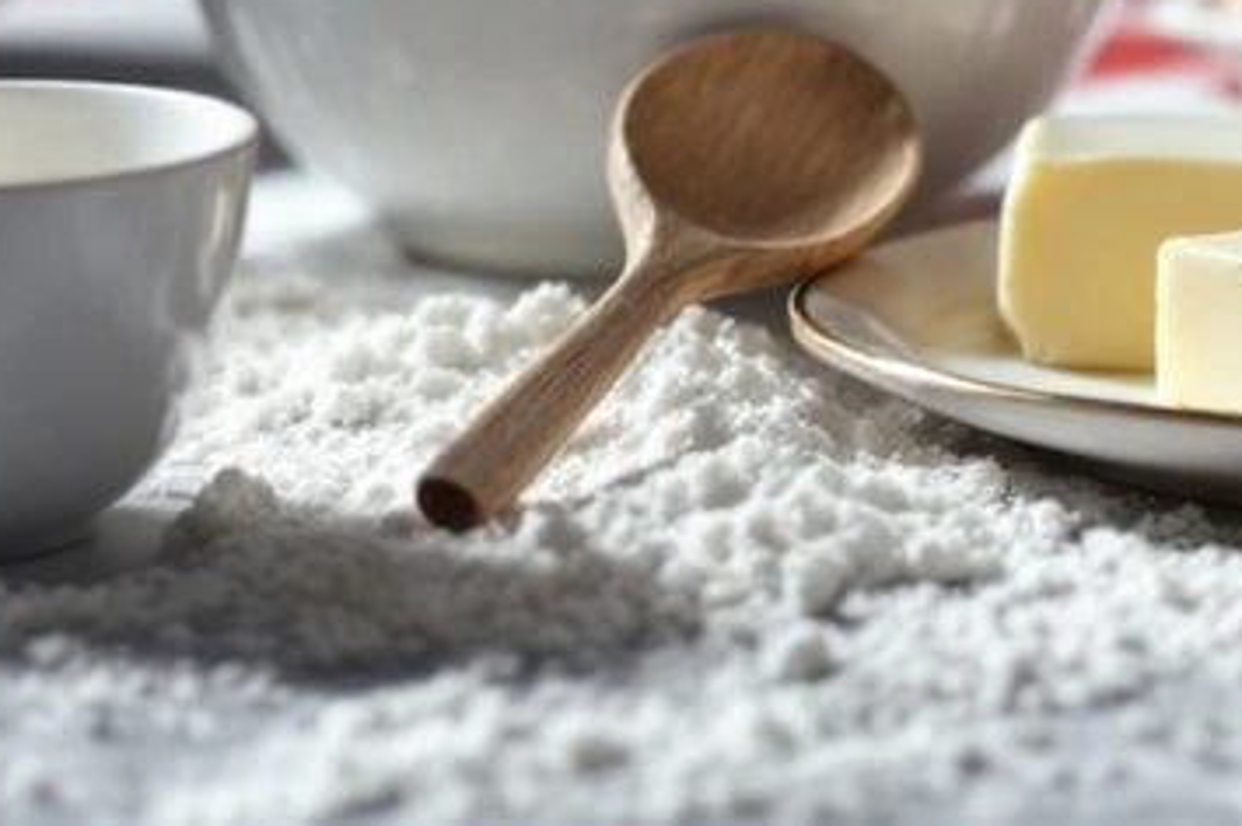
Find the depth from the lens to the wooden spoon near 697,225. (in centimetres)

It's roughly 91.4 centimetres from the lens.

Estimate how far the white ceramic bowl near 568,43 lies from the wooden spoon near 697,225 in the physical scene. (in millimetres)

It's about 56 millimetres.

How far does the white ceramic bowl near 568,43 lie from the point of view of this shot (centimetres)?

95.7 centimetres, roughly.

